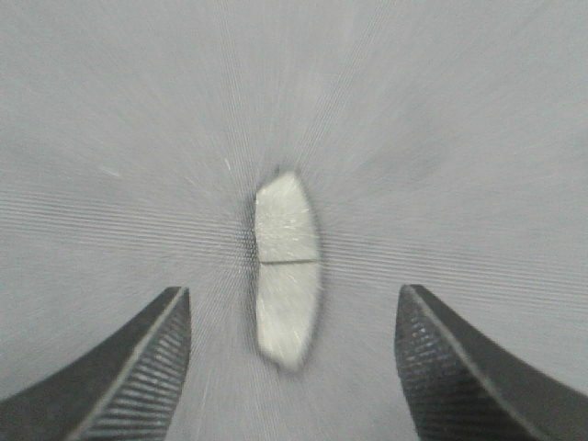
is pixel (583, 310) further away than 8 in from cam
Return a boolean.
true
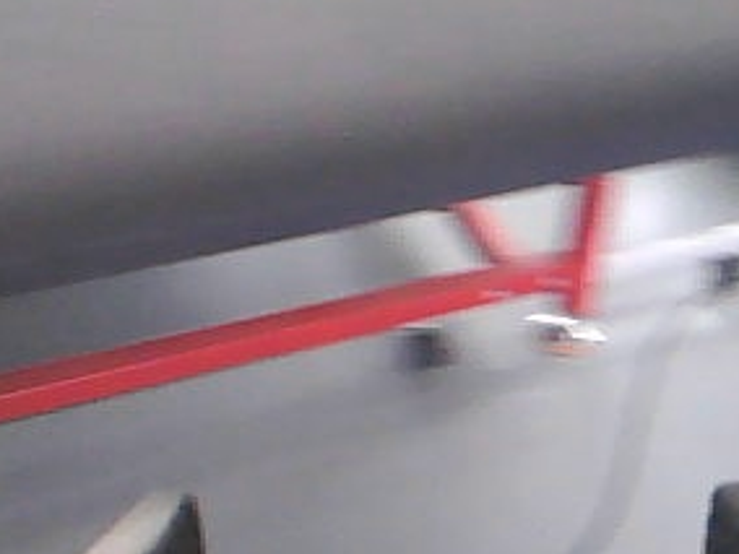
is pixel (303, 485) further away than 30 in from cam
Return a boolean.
true
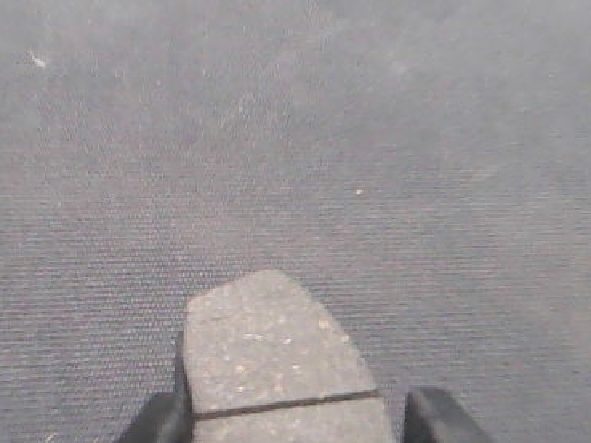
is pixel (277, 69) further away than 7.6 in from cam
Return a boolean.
true
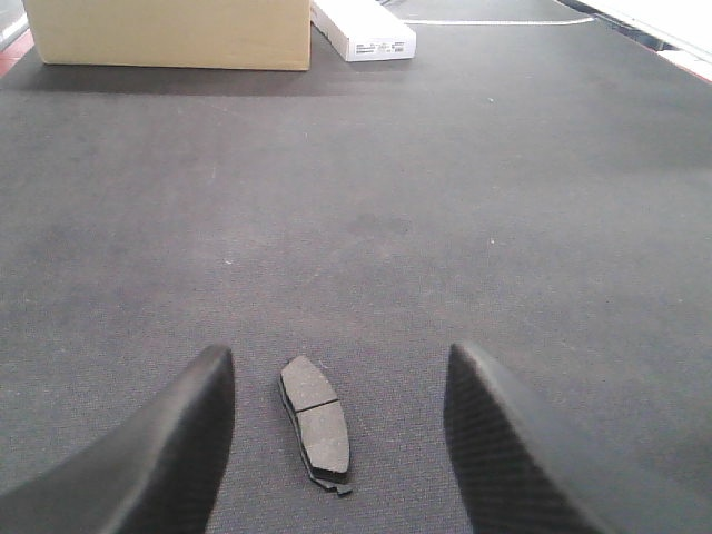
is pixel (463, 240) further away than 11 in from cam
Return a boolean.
true
